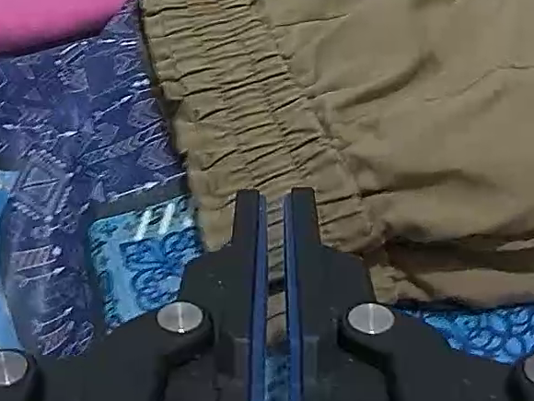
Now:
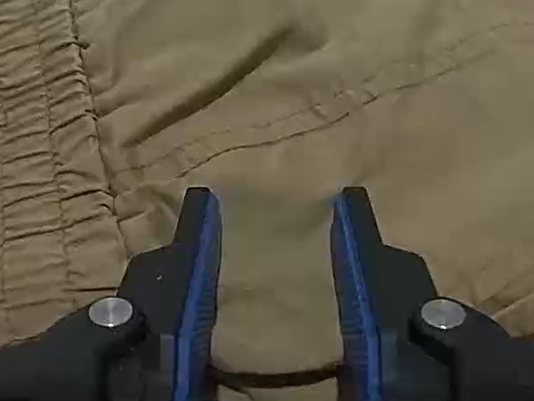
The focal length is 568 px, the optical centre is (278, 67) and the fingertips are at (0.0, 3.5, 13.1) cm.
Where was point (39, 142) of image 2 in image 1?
[263, 117]
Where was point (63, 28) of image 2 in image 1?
[267, 45]
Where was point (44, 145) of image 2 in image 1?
[268, 119]
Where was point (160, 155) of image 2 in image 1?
[365, 121]
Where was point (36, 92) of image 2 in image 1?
[252, 86]
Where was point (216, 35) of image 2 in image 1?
[386, 54]
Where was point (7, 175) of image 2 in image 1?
[243, 142]
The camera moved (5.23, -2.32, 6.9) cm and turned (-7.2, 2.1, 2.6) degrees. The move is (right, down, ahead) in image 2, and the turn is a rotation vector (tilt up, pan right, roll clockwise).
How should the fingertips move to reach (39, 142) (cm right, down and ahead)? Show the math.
Same point in image 1: (263, 117)
Lens distortion: too large to triangulate
Depth by eye ≈ 14.5 cm
Right of the camera ≈ -6.6 cm
Down from the camera ≈ 2.1 cm
From the fingertips = (right, down, depth) − fingertips = (-6.6, 2.1, 14.5) − (0.0, 3.5, 13.1) = (-6.6, -1.4, 1.4) cm
Between the fingers? no
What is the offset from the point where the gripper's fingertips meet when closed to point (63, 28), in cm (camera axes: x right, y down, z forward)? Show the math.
Same point in image 1: (267, 45)
Lens distortion: large, but it has little effect on this depth
With the camera's turn undone = (267, 45) rotated by (7.2, -2.1, -2.6) degrees = (243, -26)
Parallax in x = 243 − 63 = 180 px
Pixels from centre = 243 − 278 = -35 px
Depth = (focal length × move right − pixels from centre × move ahead) / parallax = (568 × 5.23 − (-35) × 6.9) / 180 = (2970.64 − (-241.5)) / 180 = 3212.14 / 180 = 17.8 cm
Right of the camera ≈ -7.1 cm
Down from the camera ≈ -1.3 cm
From the fingertips = (right, down, depth) − fingertips = (-7.1, -1.3, 17.8) − (0.0, 3.5, 13.1) = (-7.1, -4.8, 4.7) cm
Between the fingers? no
